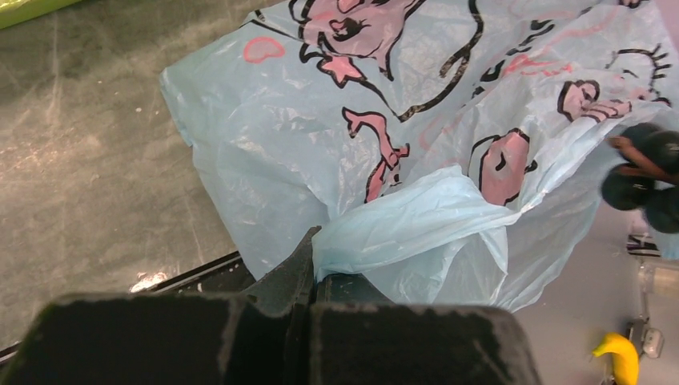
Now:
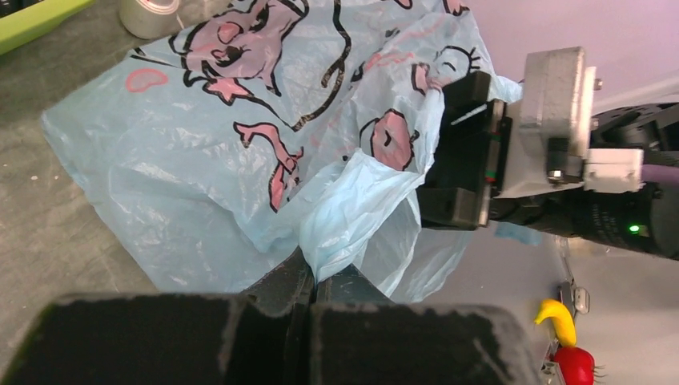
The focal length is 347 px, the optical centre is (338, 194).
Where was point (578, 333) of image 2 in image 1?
[640, 376]
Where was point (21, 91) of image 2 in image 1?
[138, 22]
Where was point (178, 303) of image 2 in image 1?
on the gripper
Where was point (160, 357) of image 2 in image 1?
on the gripper
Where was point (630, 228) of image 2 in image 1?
moved
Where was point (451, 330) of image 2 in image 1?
on the gripper
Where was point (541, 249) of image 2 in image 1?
[620, 277]
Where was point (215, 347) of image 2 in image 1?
on the gripper
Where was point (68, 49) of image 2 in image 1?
out of view
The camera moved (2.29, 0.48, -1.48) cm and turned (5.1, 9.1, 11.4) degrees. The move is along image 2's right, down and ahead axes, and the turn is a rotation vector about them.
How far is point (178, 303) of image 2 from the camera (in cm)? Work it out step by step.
In image 1: it moves with the camera, so can't triangulate
Estimated depth ≈ 3.4 cm
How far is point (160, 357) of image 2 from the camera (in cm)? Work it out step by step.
In image 1: it moves with the camera, so can't triangulate
Estimated depth ≈ 3.0 cm
